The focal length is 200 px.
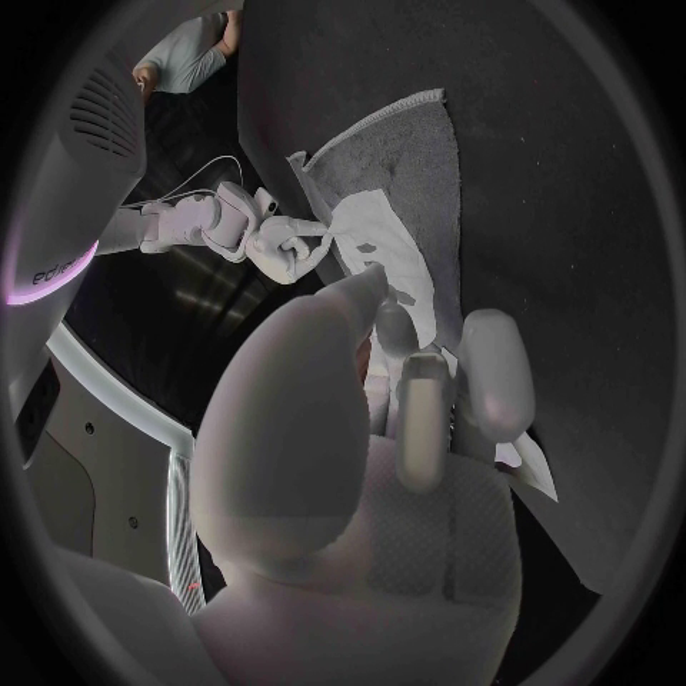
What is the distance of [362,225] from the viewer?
225 millimetres

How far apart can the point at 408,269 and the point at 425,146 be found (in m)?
0.118

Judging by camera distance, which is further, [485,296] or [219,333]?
[219,333]

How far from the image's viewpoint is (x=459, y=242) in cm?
12.5

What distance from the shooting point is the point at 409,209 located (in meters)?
0.147

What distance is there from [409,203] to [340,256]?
23.7 cm

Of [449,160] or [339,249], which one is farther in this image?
[339,249]

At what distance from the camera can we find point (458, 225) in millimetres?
116

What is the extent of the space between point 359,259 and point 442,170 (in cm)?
20.3

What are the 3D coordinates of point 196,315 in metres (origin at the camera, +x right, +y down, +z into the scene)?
(-0.971, -0.158, 1.037)

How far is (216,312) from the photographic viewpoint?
1.112m

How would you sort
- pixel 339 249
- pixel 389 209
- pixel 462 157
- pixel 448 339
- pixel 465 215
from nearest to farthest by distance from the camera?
pixel 462 157 → pixel 465 215 → pixel 389 209 → pixel 448 339 → pixel 339 249

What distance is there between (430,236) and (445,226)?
0.020m

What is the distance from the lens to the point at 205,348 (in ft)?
3.768

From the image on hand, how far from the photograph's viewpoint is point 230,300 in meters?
1.139

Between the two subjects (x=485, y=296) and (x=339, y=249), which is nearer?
(x=485, y=296)

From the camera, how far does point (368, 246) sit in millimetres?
248

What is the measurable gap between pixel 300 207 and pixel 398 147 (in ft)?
1.143

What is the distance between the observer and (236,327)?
1.233 meters

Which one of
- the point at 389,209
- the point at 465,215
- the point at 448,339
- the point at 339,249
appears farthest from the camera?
the point at 339,249

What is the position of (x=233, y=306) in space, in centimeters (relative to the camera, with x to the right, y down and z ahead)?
(-75.0, -20.8, 116.4)

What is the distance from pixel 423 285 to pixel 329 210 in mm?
173

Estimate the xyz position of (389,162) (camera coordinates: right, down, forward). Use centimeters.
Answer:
(3.6, -11.9, 12.8)
